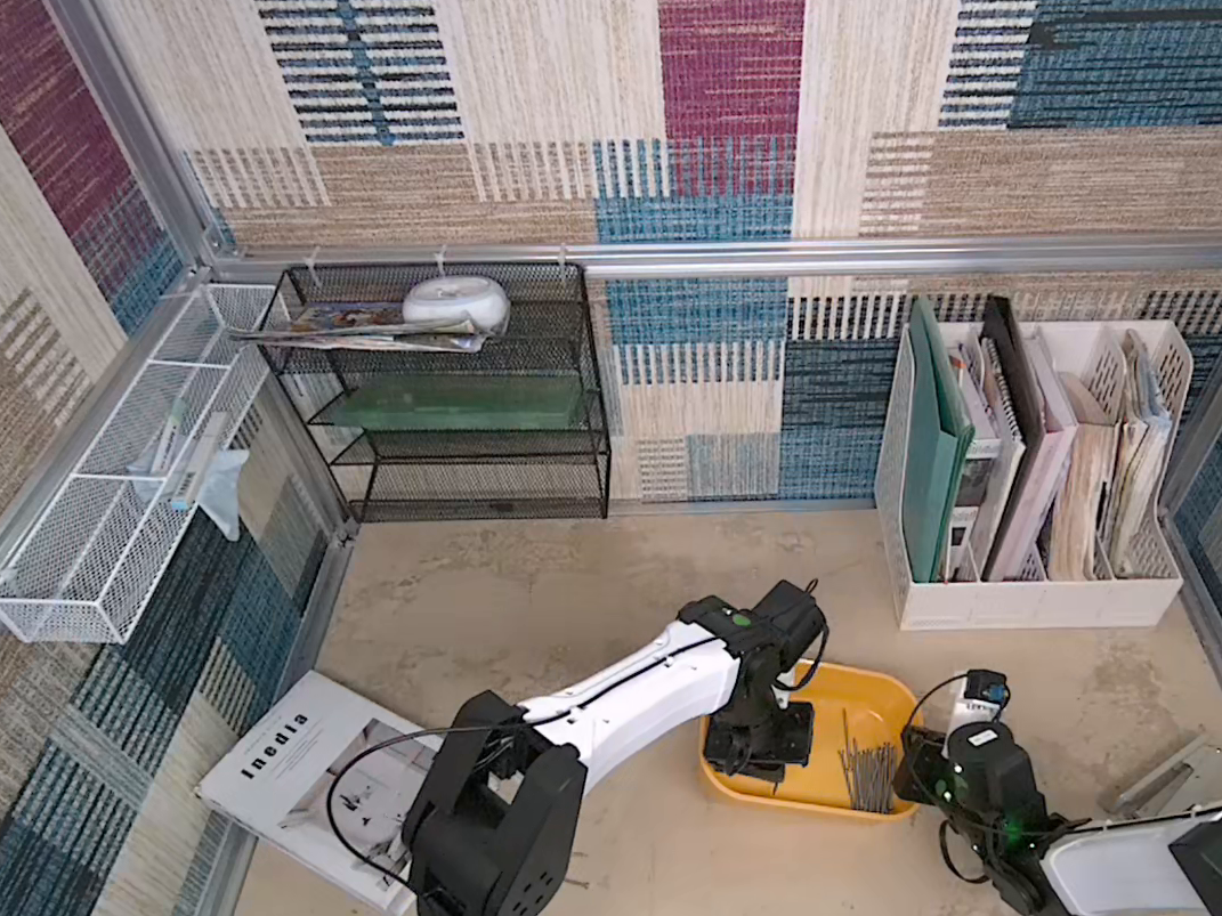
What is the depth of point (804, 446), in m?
1.196
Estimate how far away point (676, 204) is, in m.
0.926
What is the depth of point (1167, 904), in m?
0.570
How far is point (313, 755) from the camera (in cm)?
94.9
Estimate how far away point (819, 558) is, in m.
1.174
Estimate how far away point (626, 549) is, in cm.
121.2
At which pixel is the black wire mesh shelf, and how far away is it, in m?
(439, 391), 1.096 m
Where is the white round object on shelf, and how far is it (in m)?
(456, 299), 0.910 m
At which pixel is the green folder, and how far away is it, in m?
(941, 428), 0.868 m
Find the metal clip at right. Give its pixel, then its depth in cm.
(1192, 771), 94.1 cm
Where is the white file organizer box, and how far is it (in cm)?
(1028, 472), 90.2 cm
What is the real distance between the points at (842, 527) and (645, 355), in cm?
36.1
